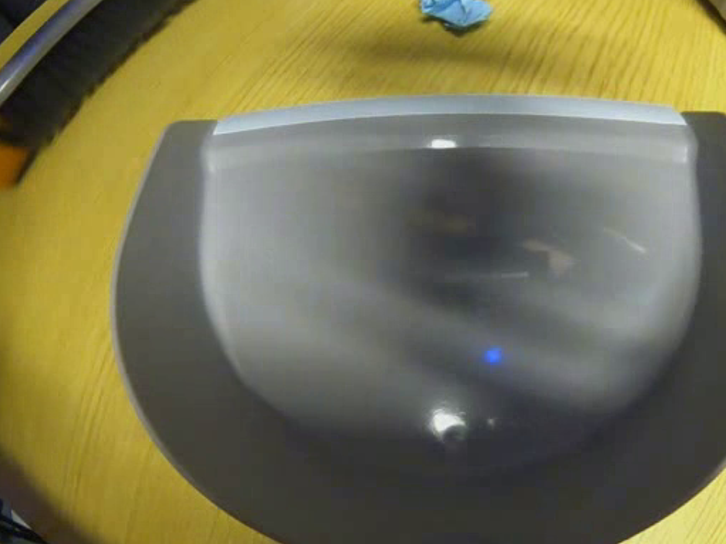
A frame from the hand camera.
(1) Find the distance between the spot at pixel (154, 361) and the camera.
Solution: 127 mm
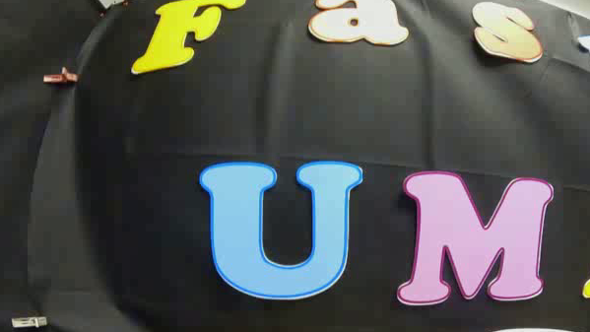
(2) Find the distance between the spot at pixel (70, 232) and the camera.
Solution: 629 mm
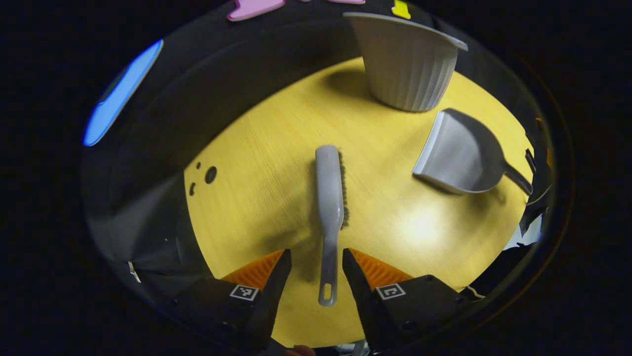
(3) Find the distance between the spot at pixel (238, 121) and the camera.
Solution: 366 mm
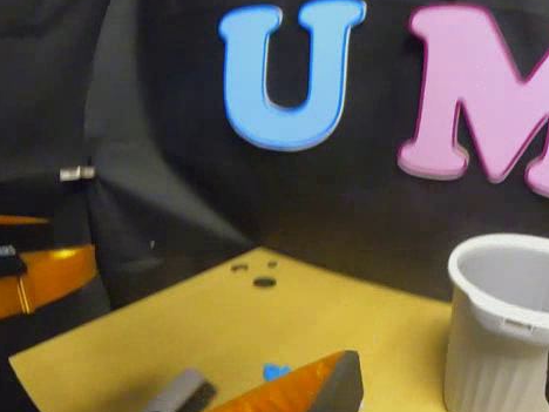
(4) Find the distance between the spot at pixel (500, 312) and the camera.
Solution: 256 mm
